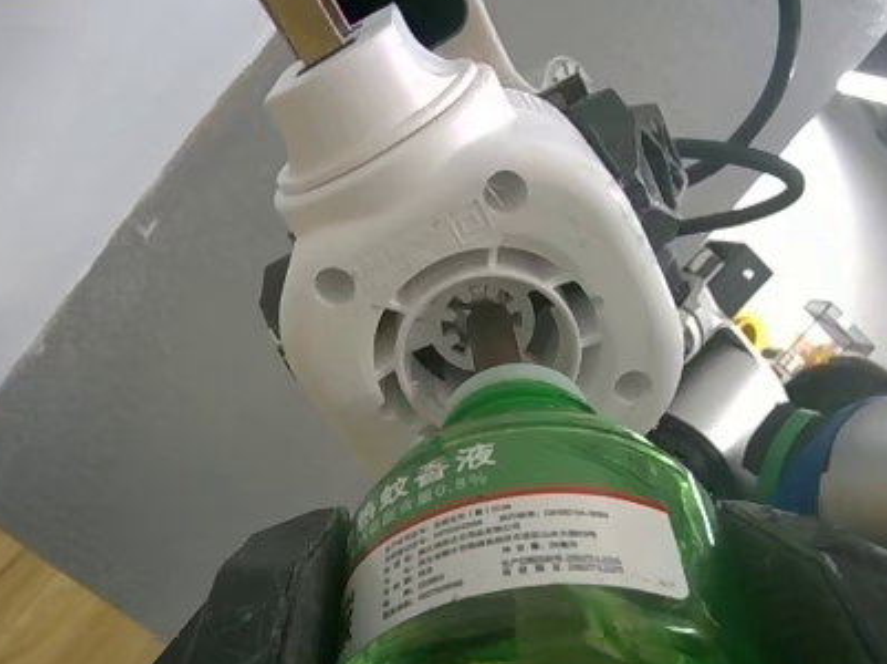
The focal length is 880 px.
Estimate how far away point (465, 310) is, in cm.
12.6
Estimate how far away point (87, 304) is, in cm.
68.0
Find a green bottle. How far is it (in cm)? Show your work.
Pixel: (531, 636)
Edge pixels: (343, 610), (713, 610)
Span in pixels = 713 - 343 = 370 px
Real span ~ 3.4 cm
Distance = focal length * real span / span in pixels = 880 * 3.4 / 370 = 8.1 cm
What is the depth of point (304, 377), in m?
0.129
